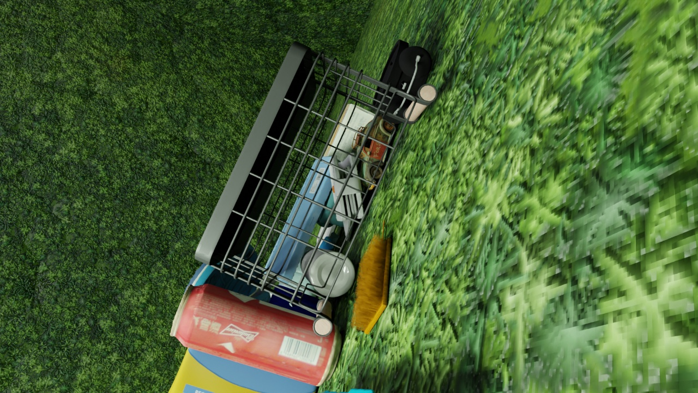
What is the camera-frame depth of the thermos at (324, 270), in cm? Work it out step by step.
Edges: (300, 269), (354, 269)
Physical size across the line of sight: about 7.4 cm
Apparent size = 354 - 300 = 54 px
Focal length: about 500 px
Depth = focal length * physical size / apparent size = 500 * 7.4 / 54 = 68.5 cm
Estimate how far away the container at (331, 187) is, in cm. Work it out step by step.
Edges: (405, 42), (284, 306)
Physical size across the line of sight: about 28.4 cm
Apparent size = sqrt((405 - 284)^2 + (306 - 42)^2) = 290 px
Depth = focal length * physical size / apparent size = 500 * 28.4 / 290 = 49.0 cm
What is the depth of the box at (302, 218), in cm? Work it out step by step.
Edges: (331, 157), (277, 274)
Physical size across the line of sight: about 20.3 cm
Apparent size = sqrt((331 - 277)^2 + (274 - 157)^2) = 129 px
Depth = focal length * physical size / apparent size = 500 * 20.3 / 129 = 78.7 cm
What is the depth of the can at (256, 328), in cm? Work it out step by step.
Edges: (176, 311), (337, 360)
Physical size across the line of sight: about 17.7 cm
Apparent size = sqrt((337 - 176)^2 + (360 - 311)^2) = 168 px
Depth = focal length * physical size / apparent size = 500 * 17.7 / 168 = 52.7 cm
